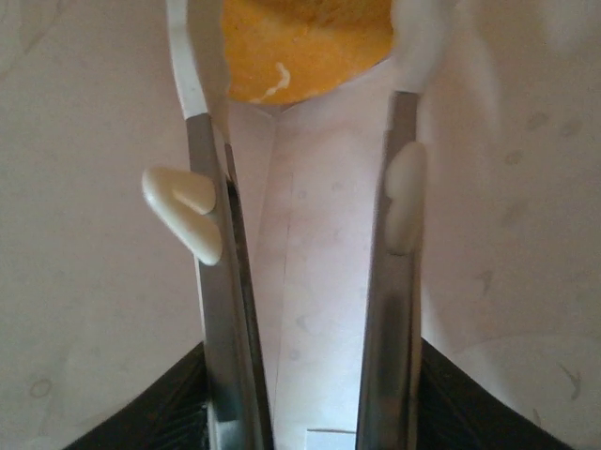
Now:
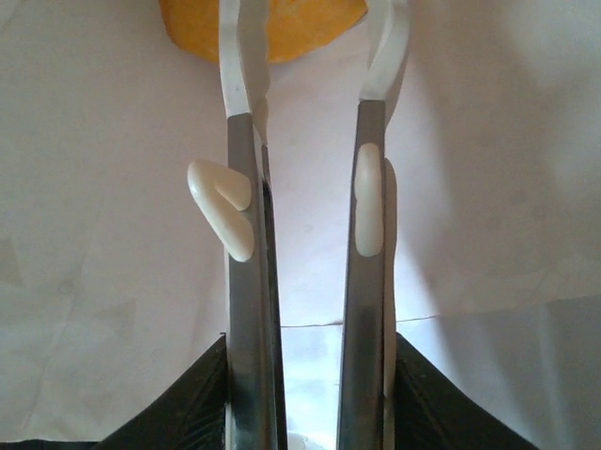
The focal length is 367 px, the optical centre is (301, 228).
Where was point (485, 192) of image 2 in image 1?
[566, 295]
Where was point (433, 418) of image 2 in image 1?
on the gripper
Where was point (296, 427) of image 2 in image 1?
out of view
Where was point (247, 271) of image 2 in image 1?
moved
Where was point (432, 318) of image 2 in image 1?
hidden
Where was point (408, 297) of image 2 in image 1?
hidden
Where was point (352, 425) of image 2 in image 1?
on the gripper
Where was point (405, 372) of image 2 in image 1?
on the gripper
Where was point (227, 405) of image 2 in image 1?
on the gripper
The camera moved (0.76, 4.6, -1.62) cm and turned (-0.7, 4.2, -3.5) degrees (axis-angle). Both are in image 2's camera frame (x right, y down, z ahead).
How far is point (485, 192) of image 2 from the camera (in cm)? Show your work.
Match in image 1: (566, 295)
Lens distortion: small
With the camera's turn undone = (566, 295) rotated by (0.7, -4.2, 3.5) degrees = (522, 302)
Disparity in y = 302 − 192 = 110 px
Pixels from centre = 302 − 228 = 74 px
Depth = (focal length × move down − pixels from centre × move ahead) / disparity = (367 × 4.6 − 74 × (-1.62)) / 110 = (1688.2 − (-119.88)) / 110 = 1808.08 / 110 = 16.4 cm
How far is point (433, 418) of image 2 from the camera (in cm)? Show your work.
Match in image 1: it moves with the camera, so can't triangulate
Estimated depth ≈ 6.2 cm
